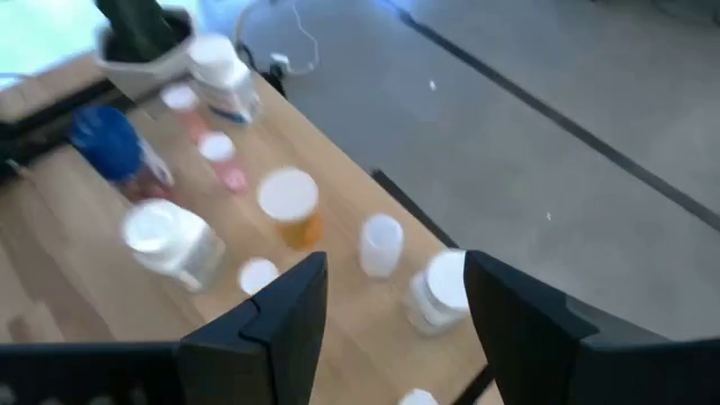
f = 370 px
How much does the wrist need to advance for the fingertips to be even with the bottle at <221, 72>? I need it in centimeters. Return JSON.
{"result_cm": 26}
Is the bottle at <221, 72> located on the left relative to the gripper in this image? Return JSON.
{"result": true}
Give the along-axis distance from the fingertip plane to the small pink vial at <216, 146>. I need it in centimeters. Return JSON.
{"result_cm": 21}
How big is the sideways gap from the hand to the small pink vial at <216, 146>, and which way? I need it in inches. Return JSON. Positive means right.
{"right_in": -5}
